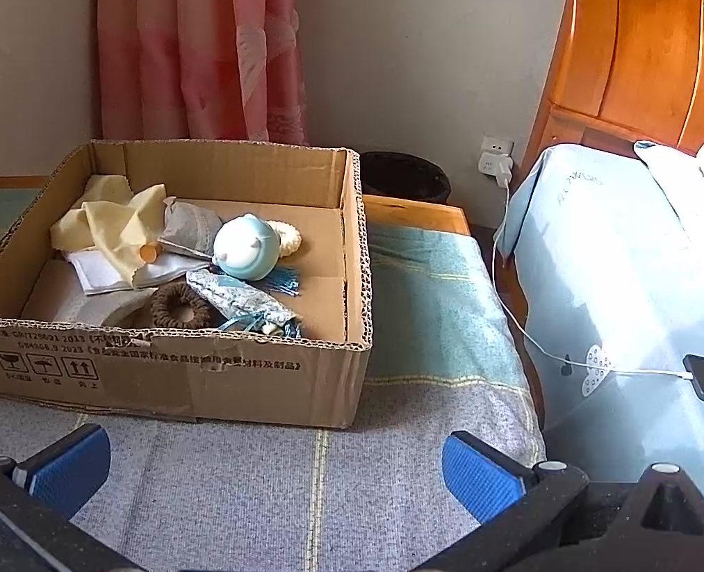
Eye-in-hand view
Between the point at [169, 401] and the patterned blue pouch located at [237, 303], what's the distance? (Unit: cm) A rough figure will do. -> 8 cm
Is the pink curtain located at [192, 10] nearer to the camera than the brown scrunchie located at [179, 305], or the other way round? -> the brown scrunchie
Range to the dark bin located at [404, 176]? (Unit: cm) A rough figure will do. -> 129 cm
Ranking the grey pouch located at [188, 226] and the open cardboard box located at [171, 374] by distance from the camera, which comes out farther? -> the grey pouch
How do the pale blue round plush located at [247, 246] and the point at [561, 524] compare, which is closer to the camera? -> the point at [561, 524]
Distance of the yellow cloth located at [115, 229] from the lens? (Unit: cm) A rough figure will do. -> 37 cm
Measured from the camera, is the point at [169, 401] farther than the point at [399, 108]? -> nope
In terms of distance to the camera, which is greater: the point at [394, 521] or the point at [518, 409]? -> the point at [518, 409]
